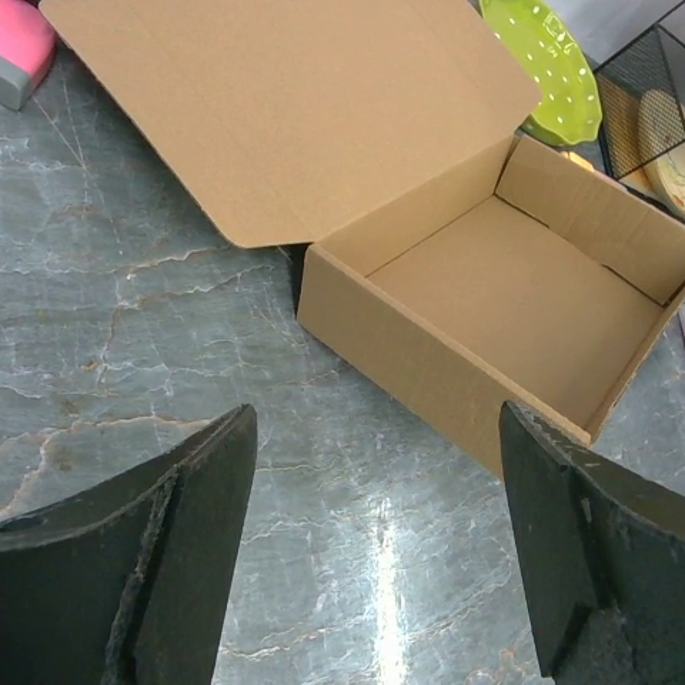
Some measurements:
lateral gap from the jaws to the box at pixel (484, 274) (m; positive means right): 0.081
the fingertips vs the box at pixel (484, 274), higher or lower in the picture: lower
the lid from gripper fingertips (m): 0.250
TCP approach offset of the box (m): 0.238
